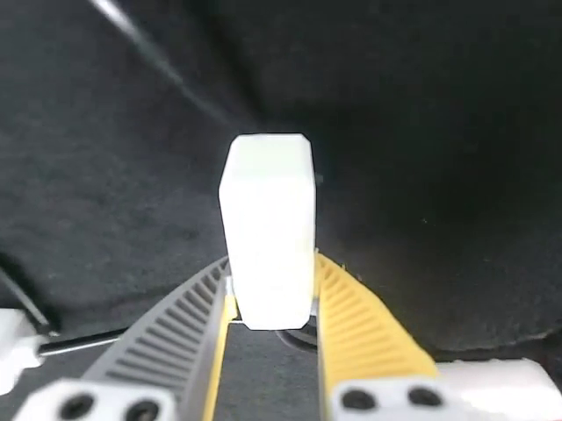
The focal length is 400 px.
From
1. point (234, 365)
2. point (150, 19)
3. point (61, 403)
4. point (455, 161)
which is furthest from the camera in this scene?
point (234, 365)

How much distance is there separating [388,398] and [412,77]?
88 millimetres

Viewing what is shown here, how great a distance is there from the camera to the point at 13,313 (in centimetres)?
15.5

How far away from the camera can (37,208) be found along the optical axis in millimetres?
137

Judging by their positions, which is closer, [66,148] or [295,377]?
[66,148]

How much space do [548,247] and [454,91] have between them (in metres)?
0.073

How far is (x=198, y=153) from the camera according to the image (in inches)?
5.04

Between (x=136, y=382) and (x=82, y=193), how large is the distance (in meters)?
0.078

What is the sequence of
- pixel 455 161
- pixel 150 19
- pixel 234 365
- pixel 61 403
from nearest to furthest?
pixel 61 403 < pixel 150 19 < pixel 455 161 < pixel 234 365

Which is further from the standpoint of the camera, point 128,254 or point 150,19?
point 128,254

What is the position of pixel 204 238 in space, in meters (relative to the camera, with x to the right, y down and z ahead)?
(-0.024, 0.012, 0.143)

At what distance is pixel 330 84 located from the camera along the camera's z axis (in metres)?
0.118

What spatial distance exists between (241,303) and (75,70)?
0.082 metres

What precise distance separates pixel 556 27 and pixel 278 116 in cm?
8.2

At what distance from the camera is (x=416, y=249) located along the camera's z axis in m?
0.146

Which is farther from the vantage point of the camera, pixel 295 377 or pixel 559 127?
pixel 295 377

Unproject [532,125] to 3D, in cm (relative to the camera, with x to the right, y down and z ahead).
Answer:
(8.1, -2.5, 12.5)

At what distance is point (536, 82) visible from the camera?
11.8cm

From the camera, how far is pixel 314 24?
11.0 centimetres

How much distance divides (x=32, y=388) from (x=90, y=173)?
0.115 meters

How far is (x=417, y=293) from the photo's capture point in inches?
6.12

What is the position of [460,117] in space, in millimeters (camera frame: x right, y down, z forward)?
(58, -27, 123)

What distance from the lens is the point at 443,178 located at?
13.3 cm
